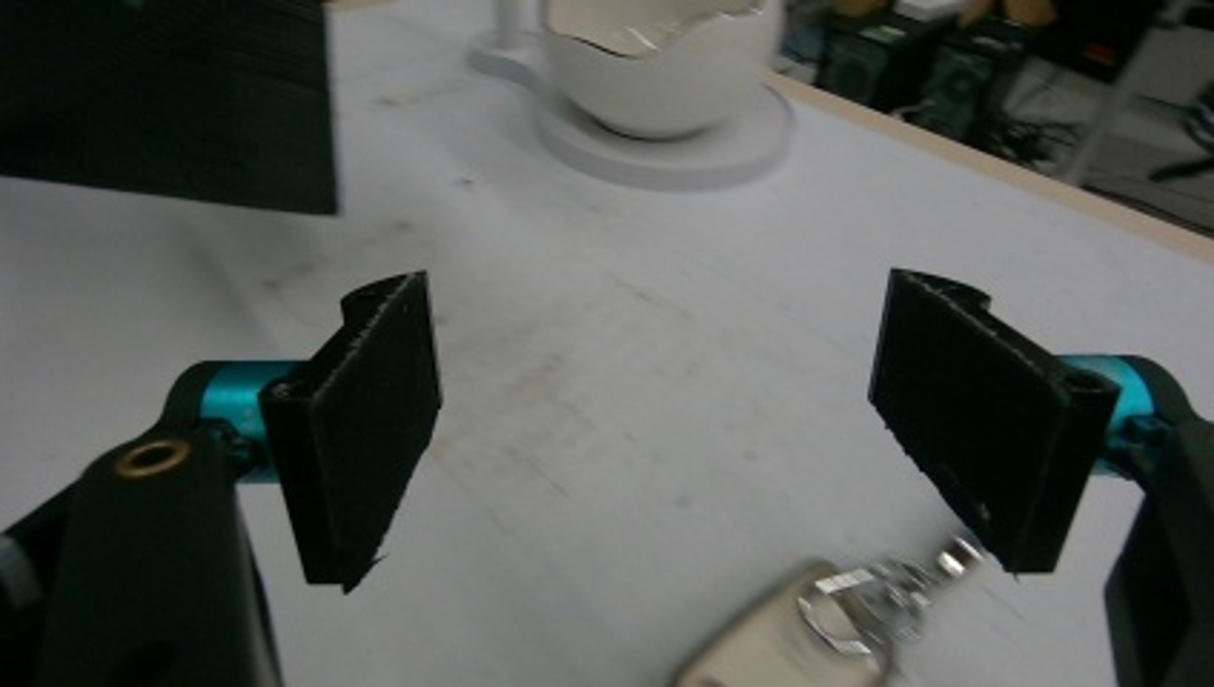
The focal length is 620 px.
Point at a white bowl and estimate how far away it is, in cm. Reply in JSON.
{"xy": [659, 61], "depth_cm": 30.5}
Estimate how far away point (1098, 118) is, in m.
1.447
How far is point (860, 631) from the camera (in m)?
0.169
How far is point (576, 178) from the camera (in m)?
0.359
